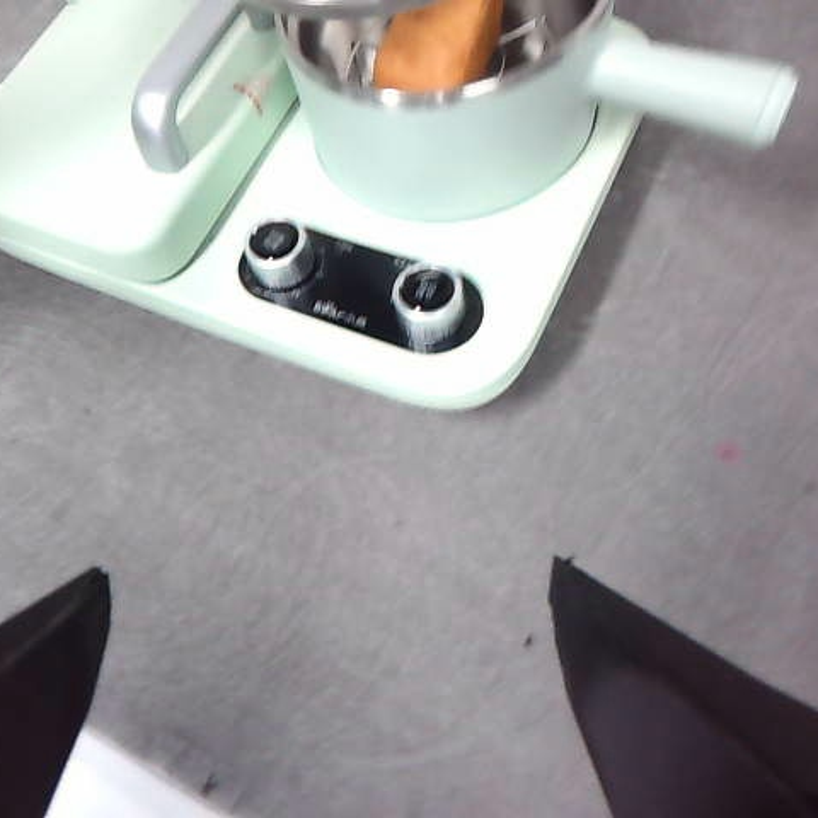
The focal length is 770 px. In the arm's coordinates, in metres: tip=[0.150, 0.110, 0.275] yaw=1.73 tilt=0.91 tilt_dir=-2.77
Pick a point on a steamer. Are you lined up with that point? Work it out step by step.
Steamer: at (452, 144)
Where the gripper would land if lowered vertically: (475, 753)
Gap right in the image ≈ 0.021 m, ignoring height (the point only appears left of the landing spot because of the viewpoint)
Gap up in the image ≈ 0.241 m
Image right, in the arm's axes = (cos(yaw), sin(yaw)) = (cos(1.73), sin(1.73)) = (-0.159, 0.987)
Image up, in the arm's axes = (-sin(yaw), cos(yaw)) = (-0.987, -0.159)
Move = gap right × image right + gap up × image up = 0.021 × (-0.159, 0.987) + 0.241 × (-0.987, -0.159) = (-0.241, -0.018) m
Target = tip + move = (0.150, 0.110) + (-0.241, -0.018) = (-0.091, 0.092) m
Length of the move = √((-0.241)² + (-0.018)²) = 0.242 m
Lined up (within 0.02 m)? 0.242 ≥ 0.02, so no
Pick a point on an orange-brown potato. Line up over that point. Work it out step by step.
Orange-brown potato: at (438, 45)
Where the gripper would land if lowered vertically: (475, 753)
Gap right in the image ≈ 0.020 m, ignoring height (the point only appears left of the landing spot because of the viewpoint)
Gap up in the image ≈ 0.287 m
Image right, in the arm's axes = (cos(yaw), sin(yaw)) = (cos(1.73), sin(1.73)) = (-0.159, 0.987)
Image up, in the arm's axes = (-sin(yaw), cos(yaw)) = (-0.987, -0.159)
Move = gap right × image right + gap up × image up = 0.020 × (-0.159, 0.987) + 0.287 × (-0.987, -0.159) = (-0.286, -0.026) m
Target = tip + move = (0.150, 0.110) + (-0.286, -0.026) = (-0.136, 0.084) m
Length of the move = √((-0.286)² + (-0.026)²) = 0.287 m
Lined up before the move (within 0.02 m)? 0.287 ≥ 0.02, so no
